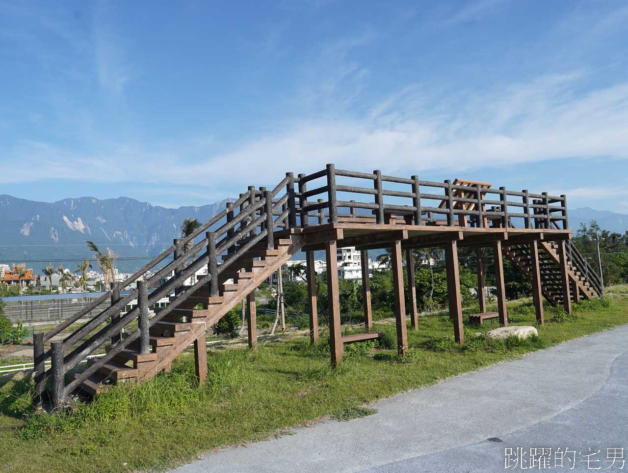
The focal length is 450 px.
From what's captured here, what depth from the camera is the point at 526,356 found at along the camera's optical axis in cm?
1027

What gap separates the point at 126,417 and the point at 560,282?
17.6 m

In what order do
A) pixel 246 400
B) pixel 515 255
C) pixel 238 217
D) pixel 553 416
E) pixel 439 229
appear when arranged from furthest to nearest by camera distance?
pixel 515 255 → pixel 439 229 → pixel 238 217 → pixel 246 400 → pixel 553 416

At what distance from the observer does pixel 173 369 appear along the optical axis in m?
9.53

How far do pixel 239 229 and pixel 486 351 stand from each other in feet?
21.6

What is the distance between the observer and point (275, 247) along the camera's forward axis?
1009 cm

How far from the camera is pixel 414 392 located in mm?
7723

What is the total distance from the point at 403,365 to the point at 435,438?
13.6 feet

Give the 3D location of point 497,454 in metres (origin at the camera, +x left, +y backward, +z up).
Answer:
(-2.08, -5.05, -2.46)

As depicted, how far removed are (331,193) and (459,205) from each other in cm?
692

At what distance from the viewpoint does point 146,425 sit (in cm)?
634

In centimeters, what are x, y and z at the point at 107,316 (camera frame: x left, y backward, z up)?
(363, -785, -141)

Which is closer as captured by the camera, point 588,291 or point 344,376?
point 344,376

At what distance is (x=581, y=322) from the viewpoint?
15.0 meters

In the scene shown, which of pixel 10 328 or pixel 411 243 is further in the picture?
pixel 10 328

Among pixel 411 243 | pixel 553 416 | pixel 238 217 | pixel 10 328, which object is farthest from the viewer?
pixel 10 328

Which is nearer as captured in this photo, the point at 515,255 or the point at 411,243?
the point at 411,243

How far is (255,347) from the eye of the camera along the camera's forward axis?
1221 centimetres

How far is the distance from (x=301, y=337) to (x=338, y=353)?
223 inches

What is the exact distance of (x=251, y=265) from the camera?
30.8 feet

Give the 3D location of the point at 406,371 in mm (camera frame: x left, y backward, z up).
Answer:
(-1881, -9031, -2729)

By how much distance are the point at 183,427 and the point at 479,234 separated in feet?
33.9

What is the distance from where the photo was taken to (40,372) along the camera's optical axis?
747cm
